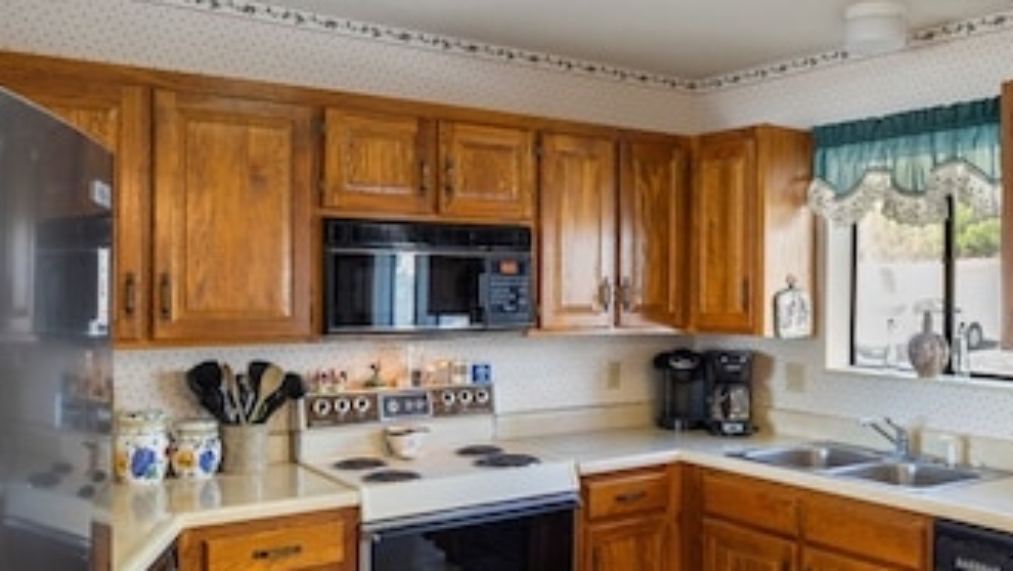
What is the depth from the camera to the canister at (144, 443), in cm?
293.0
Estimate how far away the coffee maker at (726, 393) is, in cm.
419.5
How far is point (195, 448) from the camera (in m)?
3.07
